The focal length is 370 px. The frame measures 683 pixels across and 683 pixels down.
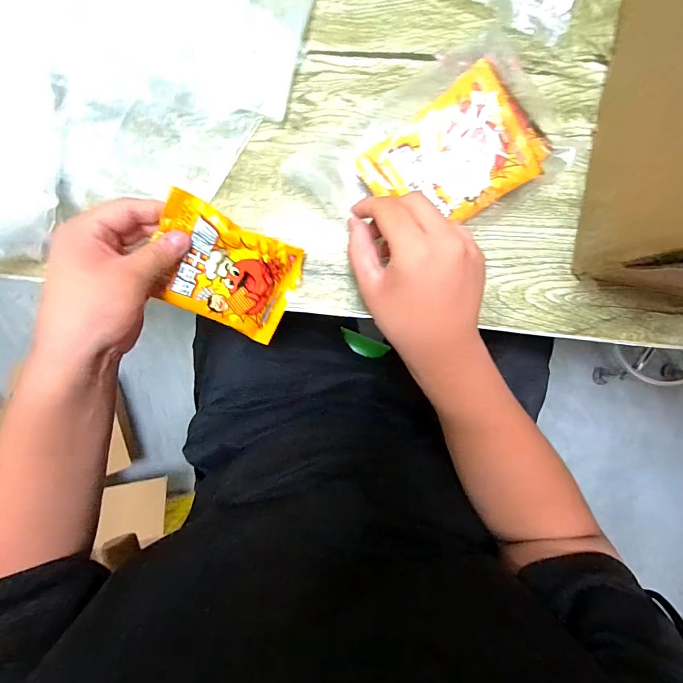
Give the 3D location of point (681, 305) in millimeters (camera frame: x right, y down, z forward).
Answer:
(297, -32, 327)

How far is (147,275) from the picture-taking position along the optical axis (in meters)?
0.269

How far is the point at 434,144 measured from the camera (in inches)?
11.69

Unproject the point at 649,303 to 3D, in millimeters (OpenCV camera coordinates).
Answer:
(270, -34, 327)

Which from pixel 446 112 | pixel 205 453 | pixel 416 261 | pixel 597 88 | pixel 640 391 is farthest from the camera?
pixel 640 391

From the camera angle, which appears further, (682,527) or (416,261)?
(682,527)

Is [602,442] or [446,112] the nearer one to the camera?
[446,112]

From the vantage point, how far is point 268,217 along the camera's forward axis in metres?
0.337

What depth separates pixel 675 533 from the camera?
1.081m

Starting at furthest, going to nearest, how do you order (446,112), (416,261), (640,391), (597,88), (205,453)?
(640,391), (205,453), (597,88), (446,112), (416,261)

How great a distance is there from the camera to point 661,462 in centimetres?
107.9

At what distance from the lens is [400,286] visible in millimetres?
245

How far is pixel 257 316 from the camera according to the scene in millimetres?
335

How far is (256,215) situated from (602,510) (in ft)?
4.300

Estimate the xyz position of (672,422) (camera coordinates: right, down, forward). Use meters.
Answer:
(0.930, 0.228, 1.049)

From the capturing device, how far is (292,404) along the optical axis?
46.1 cm

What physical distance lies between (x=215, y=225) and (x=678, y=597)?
1.576 m

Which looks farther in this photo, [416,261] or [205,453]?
[205,453]

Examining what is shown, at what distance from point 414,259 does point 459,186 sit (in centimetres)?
11.3

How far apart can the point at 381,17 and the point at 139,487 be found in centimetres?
97.7

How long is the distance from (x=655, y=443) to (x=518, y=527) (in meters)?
1.070

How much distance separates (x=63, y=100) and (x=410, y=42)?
1.012 ft

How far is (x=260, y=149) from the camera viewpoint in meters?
0.335
